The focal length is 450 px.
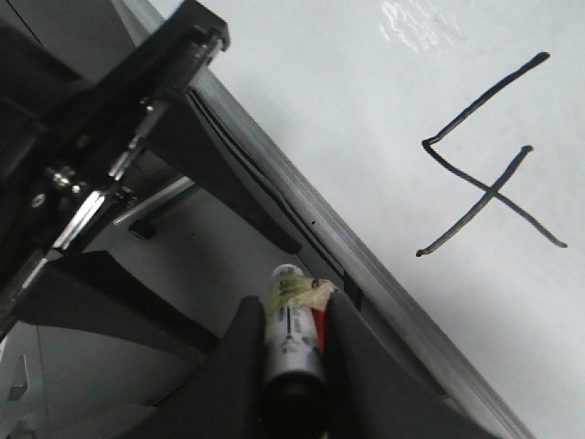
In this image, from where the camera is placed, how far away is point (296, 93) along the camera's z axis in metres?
0.277

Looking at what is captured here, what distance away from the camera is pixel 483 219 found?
0.689ft

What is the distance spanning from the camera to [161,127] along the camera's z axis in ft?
0.503

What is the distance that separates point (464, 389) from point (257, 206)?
0.144 meters

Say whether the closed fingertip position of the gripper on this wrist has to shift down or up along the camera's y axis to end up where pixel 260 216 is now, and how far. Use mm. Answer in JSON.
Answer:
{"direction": "up", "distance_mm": 29}

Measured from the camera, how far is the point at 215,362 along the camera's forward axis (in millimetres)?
81

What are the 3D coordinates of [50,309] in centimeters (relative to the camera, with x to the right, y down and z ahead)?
(-8.0, 3.3, 14.8)

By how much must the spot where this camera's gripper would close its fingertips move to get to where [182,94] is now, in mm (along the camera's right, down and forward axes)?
(-39, -71, 36)

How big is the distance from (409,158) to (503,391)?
0.120 meters

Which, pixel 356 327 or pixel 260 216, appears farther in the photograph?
pixel 260 216

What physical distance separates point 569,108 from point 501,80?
1.18 inches

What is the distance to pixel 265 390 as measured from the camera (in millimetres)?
87

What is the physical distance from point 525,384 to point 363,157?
13.5 centimetres

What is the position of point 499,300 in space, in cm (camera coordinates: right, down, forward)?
(9.5, 4.2, 21.0)

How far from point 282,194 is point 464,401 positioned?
0.153 meters

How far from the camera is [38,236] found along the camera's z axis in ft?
0.486

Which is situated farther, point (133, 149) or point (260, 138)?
point (260, 138)

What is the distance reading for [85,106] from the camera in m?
0.145

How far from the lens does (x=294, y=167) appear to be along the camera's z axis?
11.24 inches

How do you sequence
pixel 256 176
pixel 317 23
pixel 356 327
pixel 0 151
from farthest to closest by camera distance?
pixel 256 176, pixel 317 23, pixel 0 151, pixel 356 327

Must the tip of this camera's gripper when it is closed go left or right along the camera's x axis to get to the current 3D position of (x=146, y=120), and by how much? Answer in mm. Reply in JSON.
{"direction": "left", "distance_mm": 51}

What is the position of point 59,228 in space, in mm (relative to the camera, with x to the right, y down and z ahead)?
(-79, 6, 150)

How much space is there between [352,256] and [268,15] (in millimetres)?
161

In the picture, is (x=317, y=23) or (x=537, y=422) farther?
(x=317, y=23)

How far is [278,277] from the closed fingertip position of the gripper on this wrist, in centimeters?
2.3

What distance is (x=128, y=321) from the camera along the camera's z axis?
0.497ft

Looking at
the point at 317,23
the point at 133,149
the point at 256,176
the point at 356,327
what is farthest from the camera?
the point at 256,176
